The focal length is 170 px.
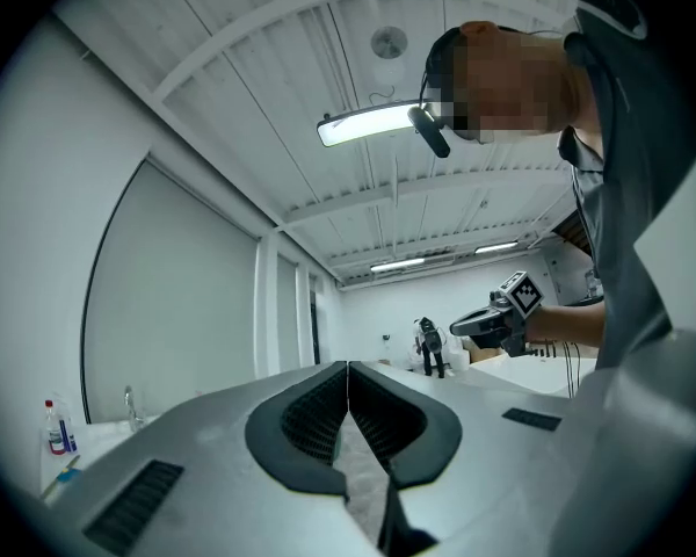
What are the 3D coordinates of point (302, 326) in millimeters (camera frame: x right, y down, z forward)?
(-734, 779, 2713)

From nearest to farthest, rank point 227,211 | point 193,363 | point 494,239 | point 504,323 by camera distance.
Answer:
1. point 504,323
2. point 193,363
3. point 227,211
4. point 494,239

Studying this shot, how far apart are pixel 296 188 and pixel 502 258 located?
5.338 metres

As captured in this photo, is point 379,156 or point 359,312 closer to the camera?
point 379,156

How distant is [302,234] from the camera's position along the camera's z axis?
2.649 metres

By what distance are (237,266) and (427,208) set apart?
2.718 meters

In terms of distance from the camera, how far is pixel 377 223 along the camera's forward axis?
9.011ft

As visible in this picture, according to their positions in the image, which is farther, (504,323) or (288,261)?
(288,261)

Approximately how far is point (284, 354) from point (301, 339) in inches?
17.71

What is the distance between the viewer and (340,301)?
479.7cm

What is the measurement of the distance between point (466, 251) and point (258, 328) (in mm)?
4615

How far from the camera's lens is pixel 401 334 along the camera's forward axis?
14.085 ft

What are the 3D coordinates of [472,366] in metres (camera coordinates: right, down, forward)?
(1.581, 1.115, 1.829)

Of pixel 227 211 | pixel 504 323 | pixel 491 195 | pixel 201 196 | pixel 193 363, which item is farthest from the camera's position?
pixel 491 195

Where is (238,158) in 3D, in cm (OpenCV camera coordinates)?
(-102.8, -113.2, 128.2)

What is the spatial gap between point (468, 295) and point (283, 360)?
178.95 inches

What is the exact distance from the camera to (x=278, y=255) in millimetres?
2581

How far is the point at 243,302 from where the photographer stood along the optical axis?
5.523ft

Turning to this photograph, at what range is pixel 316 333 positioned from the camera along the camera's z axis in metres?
3.377

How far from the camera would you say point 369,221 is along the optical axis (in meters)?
2.649

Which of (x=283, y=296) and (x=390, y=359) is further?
(x=390, y=359)

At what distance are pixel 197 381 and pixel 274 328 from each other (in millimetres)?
963

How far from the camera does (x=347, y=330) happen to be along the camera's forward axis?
4566 mm
